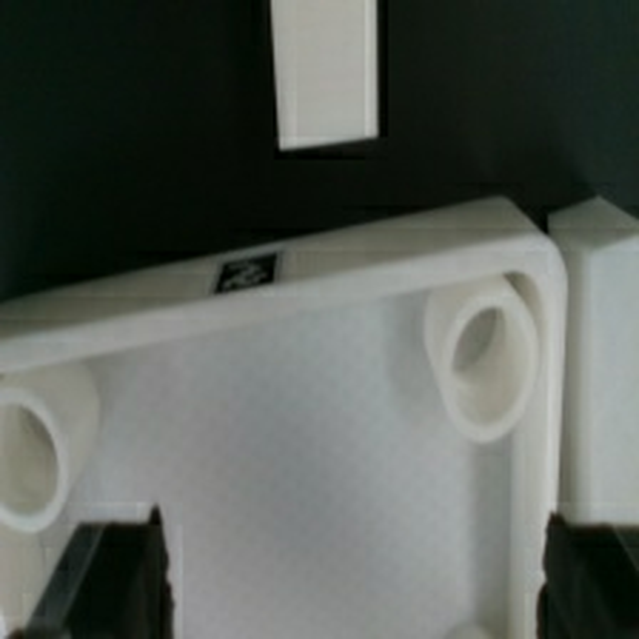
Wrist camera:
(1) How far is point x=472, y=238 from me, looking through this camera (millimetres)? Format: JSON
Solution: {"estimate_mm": 153}
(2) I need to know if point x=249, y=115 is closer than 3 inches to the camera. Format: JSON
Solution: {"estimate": false}
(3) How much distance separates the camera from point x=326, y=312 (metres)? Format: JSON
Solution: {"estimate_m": 0.179}
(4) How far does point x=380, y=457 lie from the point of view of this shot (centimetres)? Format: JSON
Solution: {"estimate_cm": 19.3}
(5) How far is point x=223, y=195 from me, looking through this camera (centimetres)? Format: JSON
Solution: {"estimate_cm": 17.1}
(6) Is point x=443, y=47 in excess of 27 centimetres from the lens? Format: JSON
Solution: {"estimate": false}
